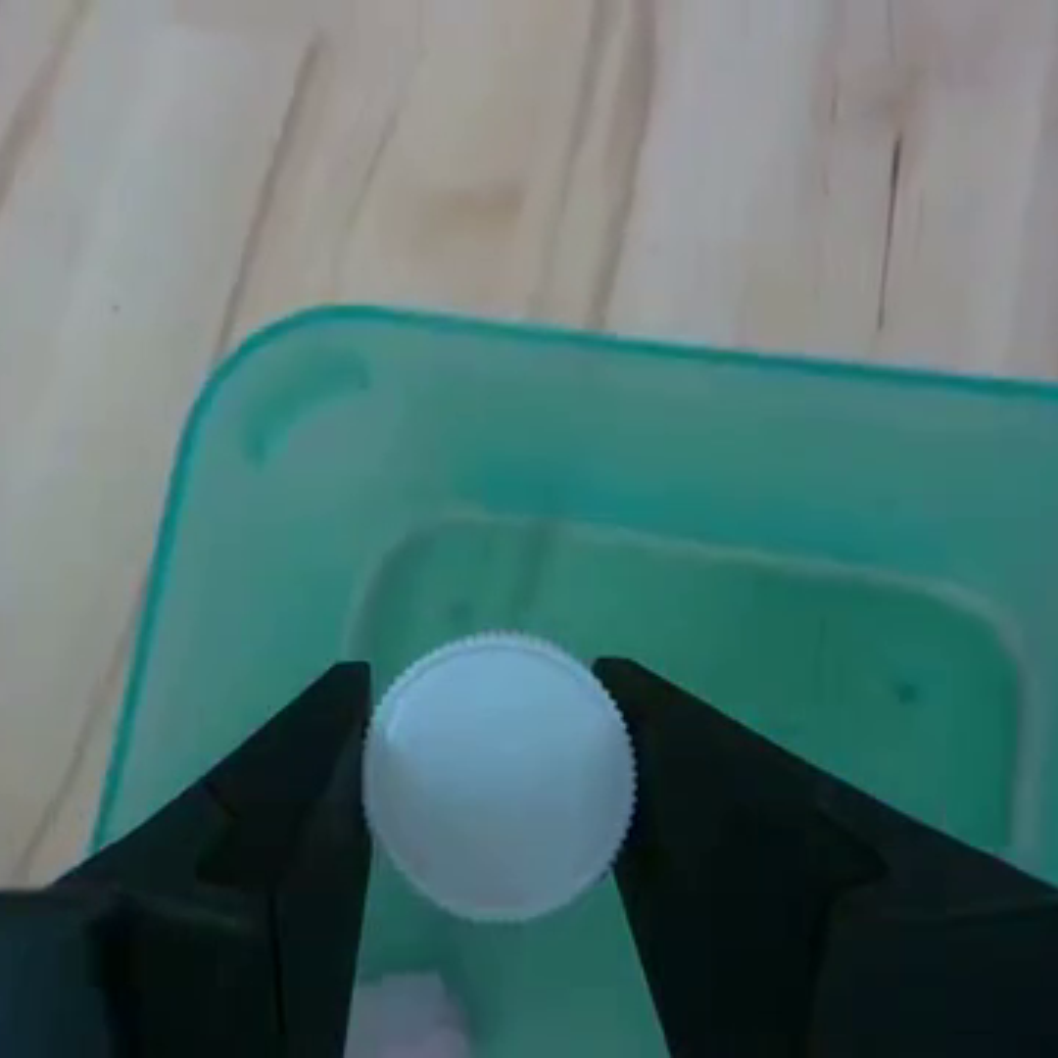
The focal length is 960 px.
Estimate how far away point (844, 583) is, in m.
0.16
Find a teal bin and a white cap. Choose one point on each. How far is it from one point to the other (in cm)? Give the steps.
Teal bin: at (965, 574), depth: about 15.3 cm
White cap: at (495, 753), depth: about 9.3 cm
Gap across the image: about 8.4 cm
Depth gap = 15.3 - 9.3 = 6.0 cm
Straight-line distance = sqrt(gap across the image^2 + depth gap^2) = sqrt(8.4^2 + 6.0^2) = 10.3 cm
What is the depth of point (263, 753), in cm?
8.0
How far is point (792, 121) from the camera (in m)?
0.18
